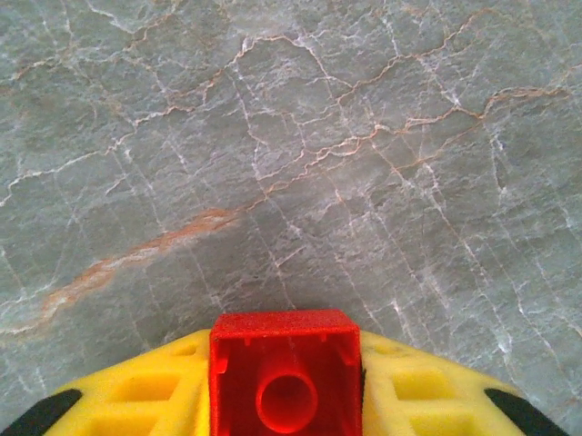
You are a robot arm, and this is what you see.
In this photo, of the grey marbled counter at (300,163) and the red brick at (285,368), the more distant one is the grey marbled counter.
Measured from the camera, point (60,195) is 9.2cm away.
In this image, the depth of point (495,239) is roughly 10.7cm.
